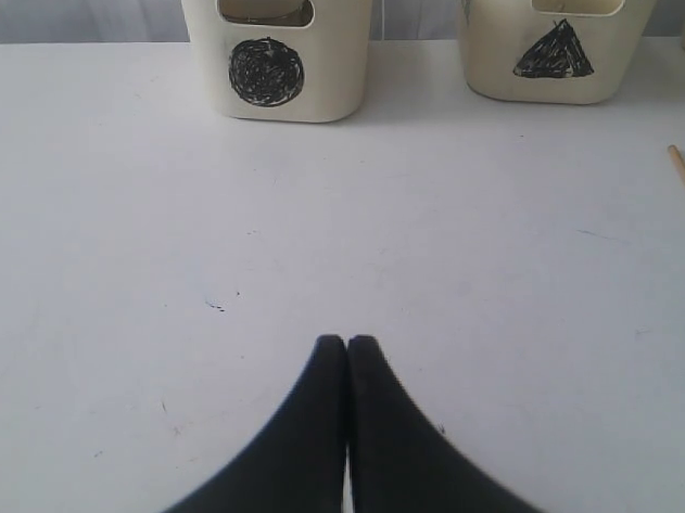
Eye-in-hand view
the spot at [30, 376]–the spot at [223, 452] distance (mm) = 117
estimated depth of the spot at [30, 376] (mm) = 291
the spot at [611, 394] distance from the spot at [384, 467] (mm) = 262
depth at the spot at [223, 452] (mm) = 261
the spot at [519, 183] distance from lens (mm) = 434
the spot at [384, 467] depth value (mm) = 70
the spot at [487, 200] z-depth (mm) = 417
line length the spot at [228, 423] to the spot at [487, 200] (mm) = 257
